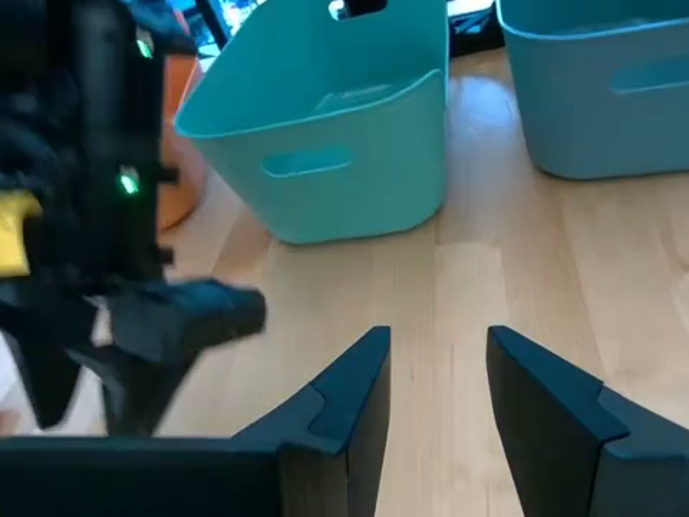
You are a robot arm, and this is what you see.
Question: Would you say the spot at pixel (587,313) or the spot at pixel (62,55) is farther from the camera? Reply in plain English.
Answer: Out of the spot at pixel (587,313) and the spot at pixel (62,55), the one further from the camera is the spot at pixel (587,313).

Question: Which object, the spot at pixel (115,45) or the spot at pixel (162,230), has more distance to the camera? Reply in plain English.
Answer: Between the spot at pixel (115,45) and the spot at pixel (162,230), the object deeper in the scene is the spot at pixel (162,230).

Question: What's the distance from my viewpoint to the spot at pixel (471,76)? Reply in plain English.
Answer: The spot at pixel (471,76) appears at a camera distance of 19.7 inches.

Question: Estimate how far from the lens the spot at pixel (190,257) is. Reply in plain English.
Answer: The spot at pixel (190,257) has a depth from the camera of 17.0 inches.

